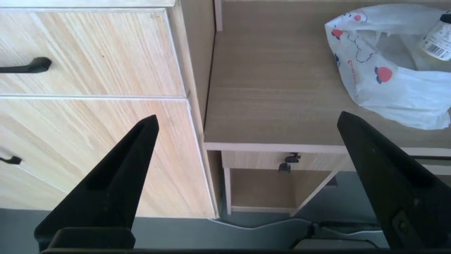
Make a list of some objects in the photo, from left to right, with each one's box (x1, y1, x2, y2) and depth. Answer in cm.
light wooden drawer cabinet: [0, 8, 185, 97]; 26.1 cm
small wooden cabinet: [0, 0, 218, 218]; 27.8 cm
small wooden cabinet: [205, 0, 451, 215]; 46.3 cm
white plastic bag: [325, 4, 451, 130]; 49.3 cm

